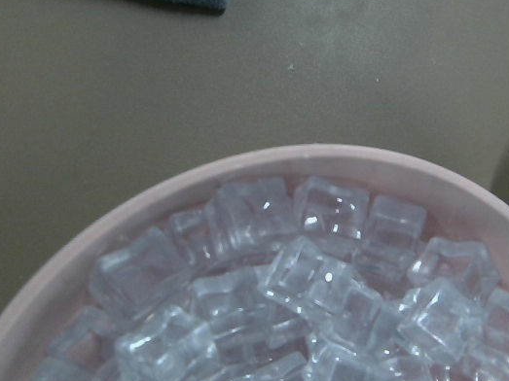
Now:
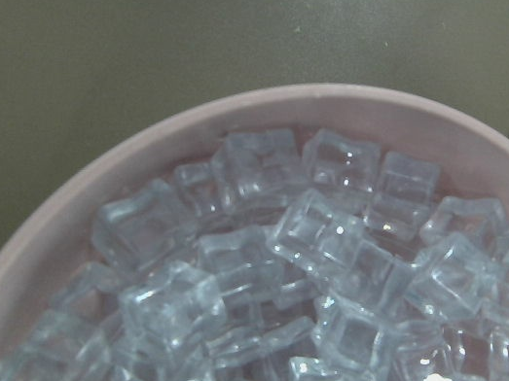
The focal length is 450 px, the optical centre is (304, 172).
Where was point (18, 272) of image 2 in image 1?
[19, 330]
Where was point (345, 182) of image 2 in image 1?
[335, 228]
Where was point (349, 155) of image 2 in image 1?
[339, 200]
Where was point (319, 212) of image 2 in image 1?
[309, 258]
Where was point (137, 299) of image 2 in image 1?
[132, 347]
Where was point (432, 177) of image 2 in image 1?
[419, 220]
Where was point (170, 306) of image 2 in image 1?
[164, 355]
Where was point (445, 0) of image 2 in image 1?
[434, 36]
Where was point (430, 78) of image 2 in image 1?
[420, 112]
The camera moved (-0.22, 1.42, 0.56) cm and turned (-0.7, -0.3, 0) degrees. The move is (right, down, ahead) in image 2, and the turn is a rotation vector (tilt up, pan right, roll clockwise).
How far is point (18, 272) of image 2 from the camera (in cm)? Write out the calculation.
Same point in image 1: (19, 330)
Lens distortion: small
Corrected for the turn = (19, 330) rotated by (0.7, 0.3, 0) degrees = (23, 323)
Shift in y = 323 - 272 = 51 px
Pixels from centre = 323 - 172 = 151 px
Depth = (focal length · move down - pixels from centre · move ahead) / shift = (450 · 1.42 - 151 · 0.56) / 51 = (639 - 84.56) / 51 = 554.44 / 51 = 10.9 cm
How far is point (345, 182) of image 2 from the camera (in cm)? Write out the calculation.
Same point in image 1: (335, 228)
Lens distortion: small
Corrected for the turn = (335, 228) rotated by (0.7, 0.3, 0) degrees = (337, 222)
Shift in y = 222 - 182 = 40 px
Pixels from centre = 222 - 172 = 50 px
Depth = (focal length · move down - pixels from centre · move ahead) / shift = (450 · 1.42 - 50 · 0.56) / 40 = (639 - 28) / 40 = 611 / 40 = 15.3 cm
